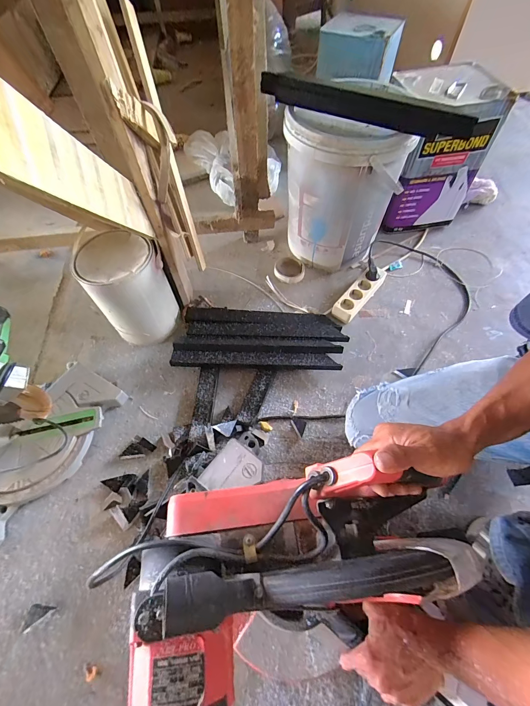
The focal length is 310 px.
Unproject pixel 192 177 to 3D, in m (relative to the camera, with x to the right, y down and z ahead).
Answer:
(-0.273, -0.662, 1.159)

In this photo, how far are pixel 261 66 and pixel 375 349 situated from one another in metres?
0.785

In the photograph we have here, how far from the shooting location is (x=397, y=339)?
0.800m

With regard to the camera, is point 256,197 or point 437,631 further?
point 256,197

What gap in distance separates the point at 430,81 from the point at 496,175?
0.502 metres

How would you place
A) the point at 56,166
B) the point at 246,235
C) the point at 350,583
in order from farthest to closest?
the point at 246,235 → the point at 56,166 → the point at 350,583

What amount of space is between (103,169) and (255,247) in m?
0.575

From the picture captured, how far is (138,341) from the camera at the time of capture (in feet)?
2.590

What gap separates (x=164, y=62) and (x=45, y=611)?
229.2cm

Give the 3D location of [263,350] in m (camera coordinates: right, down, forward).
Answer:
(-0.004, -0.006, 0.750)

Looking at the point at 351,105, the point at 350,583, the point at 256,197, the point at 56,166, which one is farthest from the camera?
the point at 256,197

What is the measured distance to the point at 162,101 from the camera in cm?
141.0

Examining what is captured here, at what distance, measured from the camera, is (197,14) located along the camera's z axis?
174.3cm

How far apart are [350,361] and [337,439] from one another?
201 mm

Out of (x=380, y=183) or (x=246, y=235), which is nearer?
(x=380, y=183)

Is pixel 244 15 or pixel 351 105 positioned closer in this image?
pixel 244 15

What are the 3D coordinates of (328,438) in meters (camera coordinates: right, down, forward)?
(0.140, 0.188, 0.678)

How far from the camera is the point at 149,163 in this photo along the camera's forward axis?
0.576m

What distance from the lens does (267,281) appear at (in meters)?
0.905

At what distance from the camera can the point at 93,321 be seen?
0.851 m

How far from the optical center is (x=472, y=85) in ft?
2.437

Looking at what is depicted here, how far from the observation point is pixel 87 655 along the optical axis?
502mm

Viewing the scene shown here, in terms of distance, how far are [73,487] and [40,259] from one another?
0.730m
